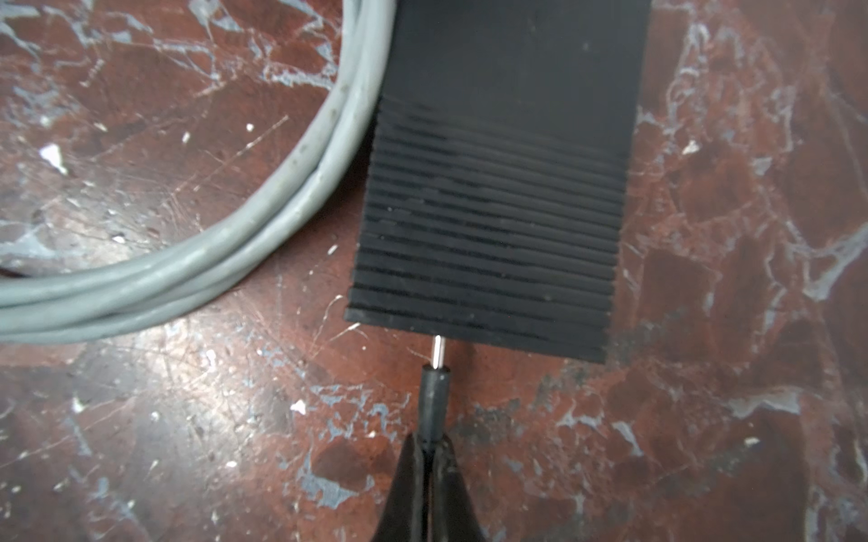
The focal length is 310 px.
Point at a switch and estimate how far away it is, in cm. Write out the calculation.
Pixel: (497, 211)
Edges: (372, 145), (625, 181)
Span in pixels = sqrt((625 - 372)^2 + (181 - 145)^2) = 256 px
Real span: about 6.7 cm
Depth = focal length * real span / span in pixels = 310 * 6.7 / 256 = 8.1 cm
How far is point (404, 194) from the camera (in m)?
0.073
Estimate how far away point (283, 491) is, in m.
0.094
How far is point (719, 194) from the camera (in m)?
0.112
